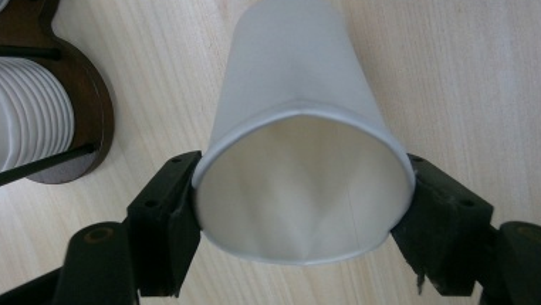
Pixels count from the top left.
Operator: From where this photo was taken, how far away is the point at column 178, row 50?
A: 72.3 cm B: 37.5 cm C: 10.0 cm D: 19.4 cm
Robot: D: 19.4 cm
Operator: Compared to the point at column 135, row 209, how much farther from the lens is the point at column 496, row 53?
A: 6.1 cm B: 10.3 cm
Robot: B: 10.3 cm
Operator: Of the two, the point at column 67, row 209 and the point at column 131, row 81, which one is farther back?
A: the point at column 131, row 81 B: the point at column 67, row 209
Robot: B: the point at column 67, row 209
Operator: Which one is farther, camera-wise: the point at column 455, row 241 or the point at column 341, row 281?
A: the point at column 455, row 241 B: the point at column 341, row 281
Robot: B: the point at column 341, row 281
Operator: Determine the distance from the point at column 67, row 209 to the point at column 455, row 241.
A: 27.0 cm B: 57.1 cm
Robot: A: 27.0 cm
